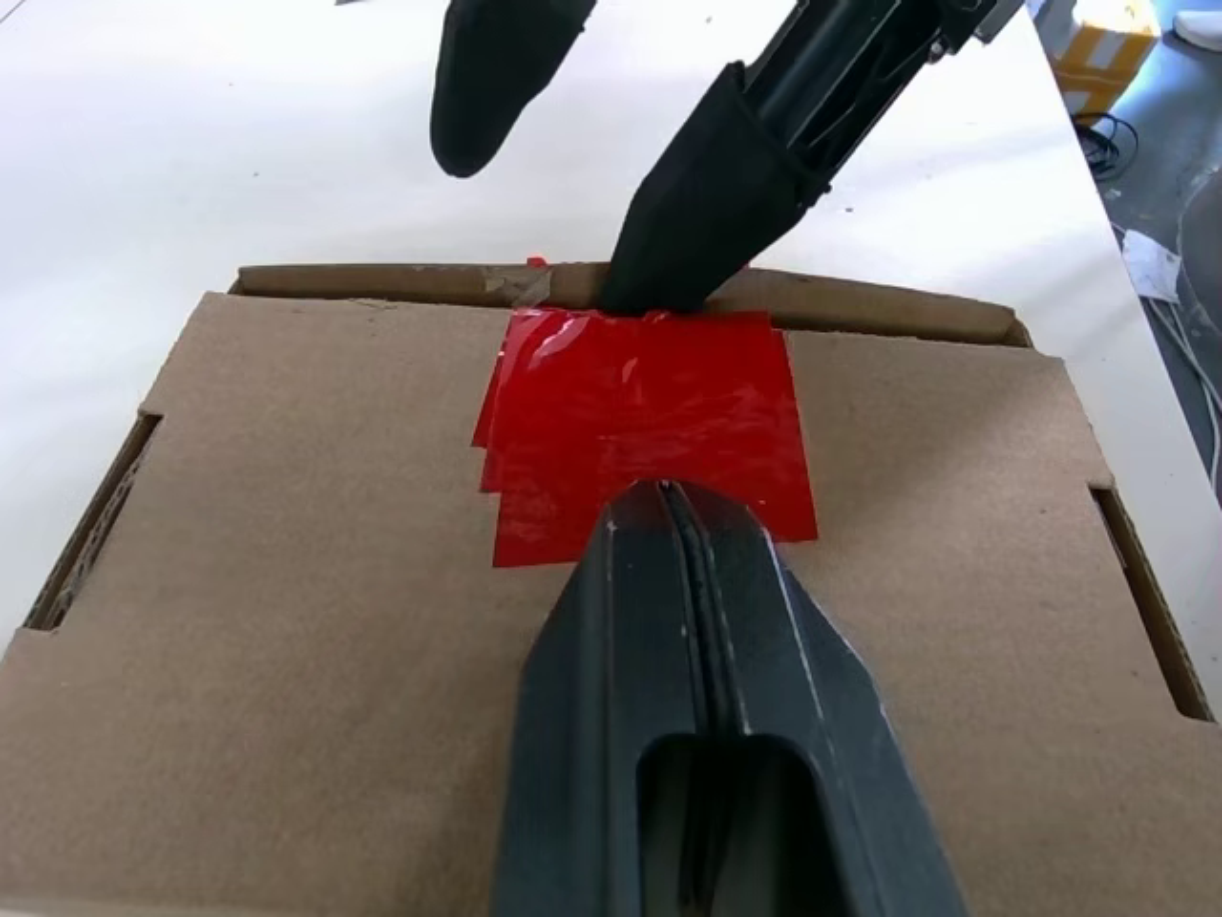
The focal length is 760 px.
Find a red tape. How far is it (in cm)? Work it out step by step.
Position in the image: (642, 421)
Opposite edges: (474, 443), (797, 413)
Apparent span = √((797 − 474)² + (443 − 413)²) = 324 px
Physical span ≈ 4.9 cm
Distance from the camera = focal length × physical span / apparent span = 760 × 4.9 / 324 = 11.5 cm
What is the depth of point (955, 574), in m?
0.099
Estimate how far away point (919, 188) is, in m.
0.239
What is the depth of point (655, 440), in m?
0.110
